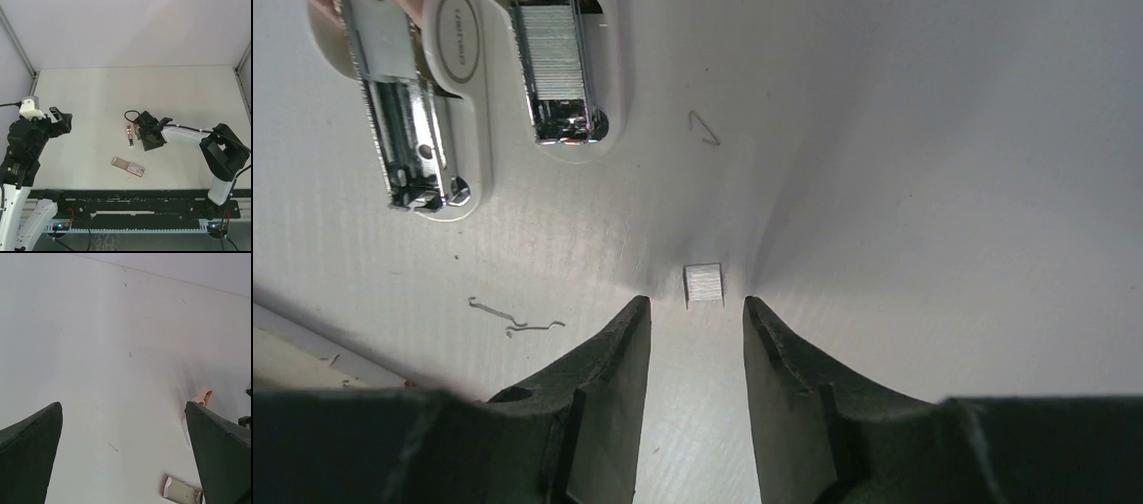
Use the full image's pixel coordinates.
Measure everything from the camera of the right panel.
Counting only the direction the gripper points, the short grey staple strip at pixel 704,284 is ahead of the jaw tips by 0.8 cm.
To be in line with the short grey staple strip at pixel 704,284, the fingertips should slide 0.3 cm to the right.
